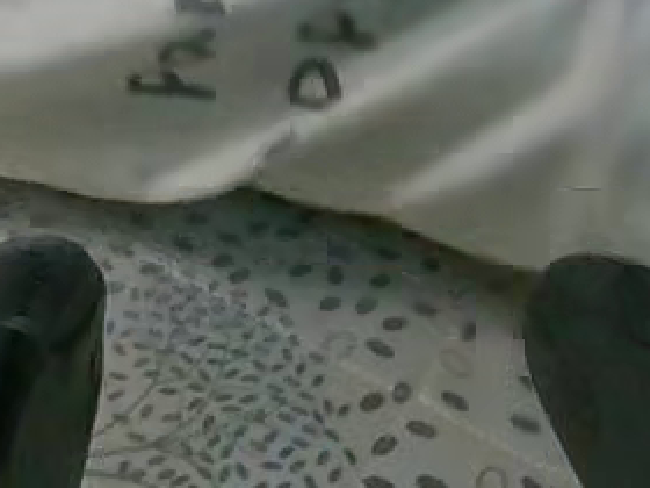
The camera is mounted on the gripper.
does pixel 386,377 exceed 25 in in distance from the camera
no
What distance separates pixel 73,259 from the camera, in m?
0.096 m
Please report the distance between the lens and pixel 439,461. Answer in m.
0.270 m
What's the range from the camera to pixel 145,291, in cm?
29.6 cm
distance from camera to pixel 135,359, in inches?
10.9 in
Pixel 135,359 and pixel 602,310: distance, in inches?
8.1 in
